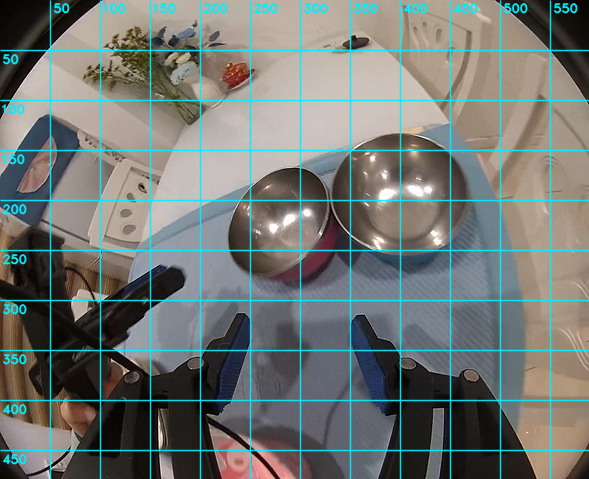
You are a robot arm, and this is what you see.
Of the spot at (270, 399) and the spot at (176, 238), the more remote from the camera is the spot at (176, 238).
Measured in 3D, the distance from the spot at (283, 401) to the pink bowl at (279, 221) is 7.9 inches.
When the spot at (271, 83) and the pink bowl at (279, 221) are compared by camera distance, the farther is the spot at (271, 83).
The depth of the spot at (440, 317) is 6.4 inches.
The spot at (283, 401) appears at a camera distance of 8.3 inches.
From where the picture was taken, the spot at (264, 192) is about 9.3 inches away.
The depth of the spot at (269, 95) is 17.7 inches.
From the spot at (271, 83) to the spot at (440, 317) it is 25.7 inches.
